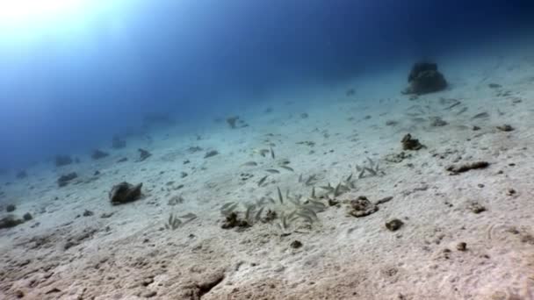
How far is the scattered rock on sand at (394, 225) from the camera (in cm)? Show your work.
Opposite edges: (384, 224), (403, 224)
True size ≈ 32.5 cm
Apparent size = 403 − 384 = 19 px
Focal length ≈ 260 px
Distance from the camera = focal length × true size ÷ apparent size = 260 × 32.5 ÷ 19 = 444.7 cm
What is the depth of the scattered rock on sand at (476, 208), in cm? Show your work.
Opposite edges: (470, 202), (484, 211)
True size ≈ 28.6 cm
Apparent size = √((484 − 470)² + (211 − 202)²) = 17 px
Distance from the camera = focal length × true size ÷ apparent size = 260 × 28.6 ÷ 17 = 437.4 cm
